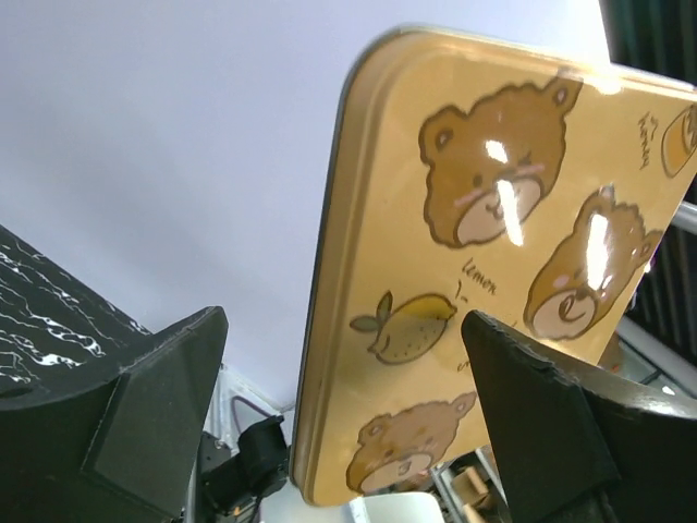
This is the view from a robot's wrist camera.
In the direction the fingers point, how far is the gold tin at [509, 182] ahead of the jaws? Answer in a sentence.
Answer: It's 0.024 meters.
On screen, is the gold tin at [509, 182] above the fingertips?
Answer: Yes.
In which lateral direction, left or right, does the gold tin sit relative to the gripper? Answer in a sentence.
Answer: I'm going with right.
